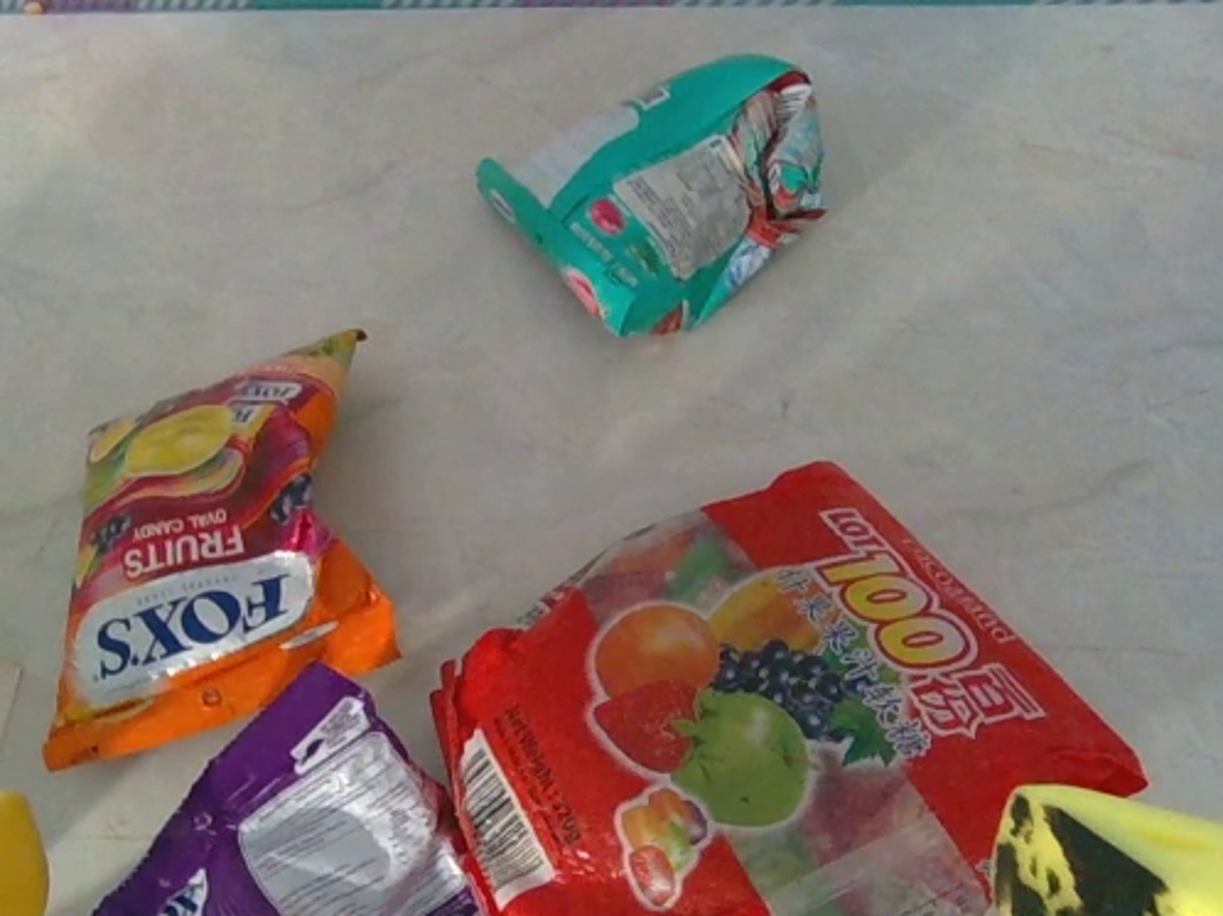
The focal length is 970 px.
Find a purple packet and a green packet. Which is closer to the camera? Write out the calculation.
Purple packet: at (303, 897), depth ≈ 29.0 cm
Green packet: at (656, 202), depth ≈ 38.5 cm
Depths: 29.0 < 38.5
Answer: purple packet
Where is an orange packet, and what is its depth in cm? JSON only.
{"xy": [214, 585], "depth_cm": 34.5}
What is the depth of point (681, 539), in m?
0.305
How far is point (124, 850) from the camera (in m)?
0.342
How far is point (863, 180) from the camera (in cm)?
42.0
